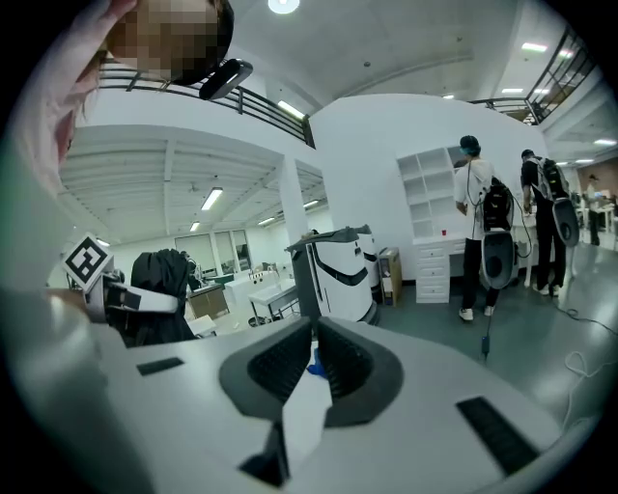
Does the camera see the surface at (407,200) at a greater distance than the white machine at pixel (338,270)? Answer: yes
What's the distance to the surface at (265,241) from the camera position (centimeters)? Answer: about 565.8 centimeters
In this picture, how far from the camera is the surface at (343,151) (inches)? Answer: about 93.1 inches
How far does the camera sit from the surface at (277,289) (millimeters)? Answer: about 1765 millimeters
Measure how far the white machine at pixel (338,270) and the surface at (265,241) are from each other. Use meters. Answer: about 4.977 meters
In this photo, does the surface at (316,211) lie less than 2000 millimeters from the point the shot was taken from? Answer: no
